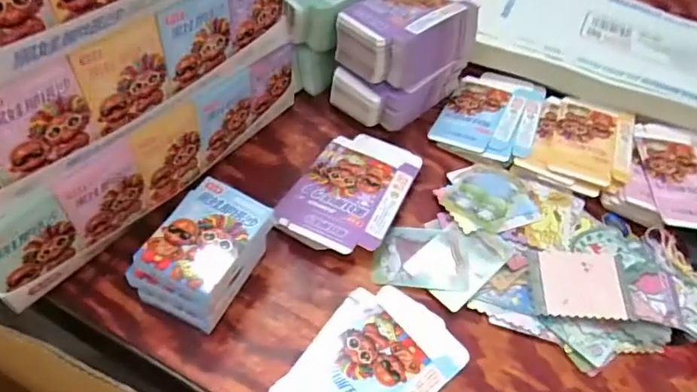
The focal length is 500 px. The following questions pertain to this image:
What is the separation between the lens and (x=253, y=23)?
0.435m

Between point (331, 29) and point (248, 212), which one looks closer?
point (248, 212)

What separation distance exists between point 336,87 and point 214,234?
0.236m

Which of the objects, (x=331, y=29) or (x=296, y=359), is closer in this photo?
(x=296, y=359)

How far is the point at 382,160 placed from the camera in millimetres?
516

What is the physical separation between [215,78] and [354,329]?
0.805 feet

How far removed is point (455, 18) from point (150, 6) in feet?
1.028

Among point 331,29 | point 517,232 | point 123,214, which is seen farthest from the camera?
point 331,29

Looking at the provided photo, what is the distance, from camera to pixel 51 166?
348mm

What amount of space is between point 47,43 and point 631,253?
19.73 inches

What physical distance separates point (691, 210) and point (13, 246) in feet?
1.956

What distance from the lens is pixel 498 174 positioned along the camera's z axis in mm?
525

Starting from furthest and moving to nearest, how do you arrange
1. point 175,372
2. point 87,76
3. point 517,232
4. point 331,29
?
point 331,29
point 517,232
point 175,372
point 87,76

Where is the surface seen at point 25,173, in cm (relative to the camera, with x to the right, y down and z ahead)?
(-21.9, -1.6, 33.8)

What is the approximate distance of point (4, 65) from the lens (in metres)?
0.280

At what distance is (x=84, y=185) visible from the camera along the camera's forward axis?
379 mm

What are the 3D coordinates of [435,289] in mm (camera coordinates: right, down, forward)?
(78, 83, 446)

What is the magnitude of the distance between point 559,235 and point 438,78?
212mm

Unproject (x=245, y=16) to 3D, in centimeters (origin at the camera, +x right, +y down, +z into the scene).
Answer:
(-8.7, -15.2, 42.1)

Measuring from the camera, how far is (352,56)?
51.7cm

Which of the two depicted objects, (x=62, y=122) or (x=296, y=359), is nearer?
(x=62, y=122)

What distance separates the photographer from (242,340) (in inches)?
16.15

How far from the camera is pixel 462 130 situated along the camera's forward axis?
55.6 centimetres
